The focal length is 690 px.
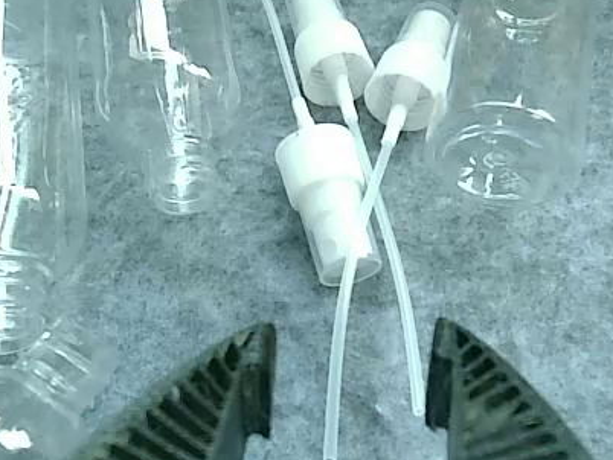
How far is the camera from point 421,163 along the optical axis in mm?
209

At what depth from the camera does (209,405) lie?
100mm

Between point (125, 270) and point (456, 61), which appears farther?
point (456, 61)

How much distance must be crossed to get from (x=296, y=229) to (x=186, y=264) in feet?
0.106

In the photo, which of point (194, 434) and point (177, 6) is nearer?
point (194, 434)

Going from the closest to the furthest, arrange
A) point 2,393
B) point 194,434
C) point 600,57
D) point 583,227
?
point 194,434 → point 2,393 → point 583,227 → point 600,57

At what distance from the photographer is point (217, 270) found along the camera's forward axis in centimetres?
19.2

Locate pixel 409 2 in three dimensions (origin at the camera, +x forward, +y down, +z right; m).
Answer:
(0.245, -0.082, 0.037)

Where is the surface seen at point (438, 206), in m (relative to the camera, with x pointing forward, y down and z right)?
(0.201, -0.007, 0.039)

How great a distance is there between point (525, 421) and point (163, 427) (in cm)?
5.2

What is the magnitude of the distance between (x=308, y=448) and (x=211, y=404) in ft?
0.243

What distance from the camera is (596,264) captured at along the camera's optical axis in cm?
19.1

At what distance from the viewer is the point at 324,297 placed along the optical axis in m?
0.187

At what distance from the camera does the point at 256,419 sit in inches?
4.43

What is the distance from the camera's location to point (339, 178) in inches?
7.26

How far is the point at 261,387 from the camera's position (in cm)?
11.2

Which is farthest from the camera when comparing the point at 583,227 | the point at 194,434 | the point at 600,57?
the point at 600,57

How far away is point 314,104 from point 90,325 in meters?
0.094

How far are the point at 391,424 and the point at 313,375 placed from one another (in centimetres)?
2.3

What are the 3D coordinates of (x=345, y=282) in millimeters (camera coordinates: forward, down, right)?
(178, 14, 10)

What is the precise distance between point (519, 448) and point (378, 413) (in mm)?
78

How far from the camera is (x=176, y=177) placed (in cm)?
18.2

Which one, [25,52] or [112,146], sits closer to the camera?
[25,52]
